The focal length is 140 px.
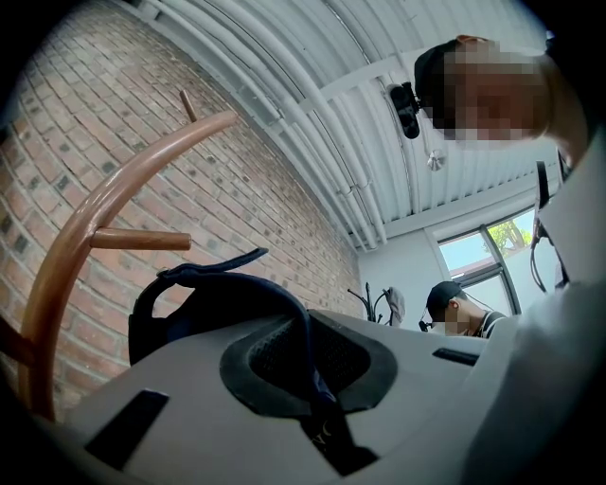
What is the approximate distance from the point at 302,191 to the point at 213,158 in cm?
72.6

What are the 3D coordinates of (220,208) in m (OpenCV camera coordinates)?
(-0.293, -0.117, 0.462)

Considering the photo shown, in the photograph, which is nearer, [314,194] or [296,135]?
[296,135]

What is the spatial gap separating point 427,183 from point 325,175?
1387 millimetres

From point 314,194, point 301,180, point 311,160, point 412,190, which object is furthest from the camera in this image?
point 412,190

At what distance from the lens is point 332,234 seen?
140.5cm

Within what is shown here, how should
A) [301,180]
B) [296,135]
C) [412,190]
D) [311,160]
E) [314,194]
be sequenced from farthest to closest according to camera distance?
[412,190]
[314,194]
[301,180]
[311,160]
[296,135]

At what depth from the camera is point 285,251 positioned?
708mm

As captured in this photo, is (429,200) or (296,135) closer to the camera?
(296,135)

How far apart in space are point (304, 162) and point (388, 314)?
191.3 centimetres

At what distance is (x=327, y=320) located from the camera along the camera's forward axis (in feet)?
0.29

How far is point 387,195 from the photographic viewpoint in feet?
5.42

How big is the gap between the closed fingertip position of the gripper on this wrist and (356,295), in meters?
0.88

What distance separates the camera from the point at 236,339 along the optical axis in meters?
0.06

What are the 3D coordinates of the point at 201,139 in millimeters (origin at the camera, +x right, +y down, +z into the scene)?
(-149, -151, 158)

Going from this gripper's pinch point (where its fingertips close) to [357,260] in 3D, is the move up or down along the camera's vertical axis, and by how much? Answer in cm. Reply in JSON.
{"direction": "down", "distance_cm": 22.8}

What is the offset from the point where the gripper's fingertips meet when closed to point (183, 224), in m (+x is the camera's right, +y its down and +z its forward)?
(-0.352, -0.101, 0.232)

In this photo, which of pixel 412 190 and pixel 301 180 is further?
pixel 412 190

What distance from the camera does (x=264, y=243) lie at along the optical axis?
1.982 ft

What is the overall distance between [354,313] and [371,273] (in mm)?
771

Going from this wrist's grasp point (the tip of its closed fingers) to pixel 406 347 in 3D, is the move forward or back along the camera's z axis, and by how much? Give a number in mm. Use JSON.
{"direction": "back", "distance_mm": 62}

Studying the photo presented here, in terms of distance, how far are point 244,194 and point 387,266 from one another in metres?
1.98

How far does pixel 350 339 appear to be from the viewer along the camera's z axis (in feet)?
0.21

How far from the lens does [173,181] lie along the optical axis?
0.33 metres

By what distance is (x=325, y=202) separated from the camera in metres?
1.39

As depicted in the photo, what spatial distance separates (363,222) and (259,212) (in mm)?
1225

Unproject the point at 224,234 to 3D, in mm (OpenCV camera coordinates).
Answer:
(-265, -25, 454)
